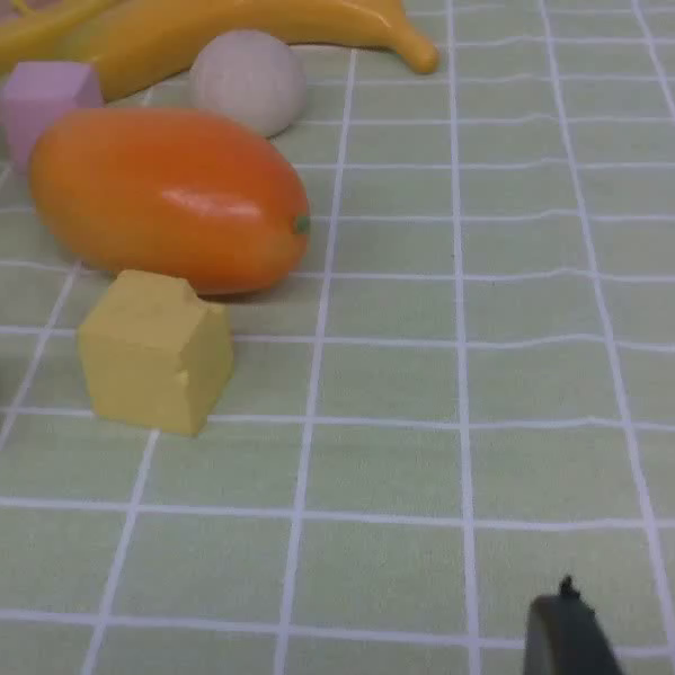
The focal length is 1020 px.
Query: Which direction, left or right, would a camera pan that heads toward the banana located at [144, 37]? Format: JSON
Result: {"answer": "left"}
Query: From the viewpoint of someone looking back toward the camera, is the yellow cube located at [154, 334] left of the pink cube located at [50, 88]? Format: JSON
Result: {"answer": "yes"}
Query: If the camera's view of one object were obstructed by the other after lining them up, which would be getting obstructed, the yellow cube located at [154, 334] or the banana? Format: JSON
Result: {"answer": "the banana"}
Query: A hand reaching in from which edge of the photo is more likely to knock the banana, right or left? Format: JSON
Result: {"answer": "left"}
